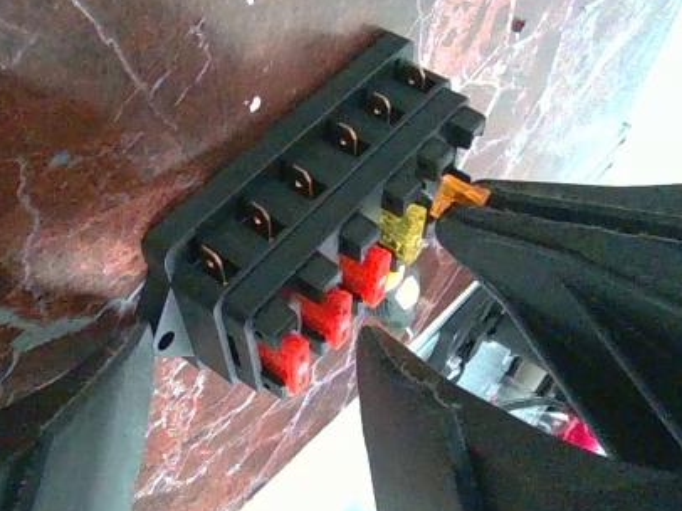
Q1. Left or right of the gripper: the yellow fuse located at 402,232?
A1. My answer: right.

Q2. Would the yellow fuse located at 402,232 remain out ahead of the end effector after it moves 10 millimetres forward?
A2. Yes

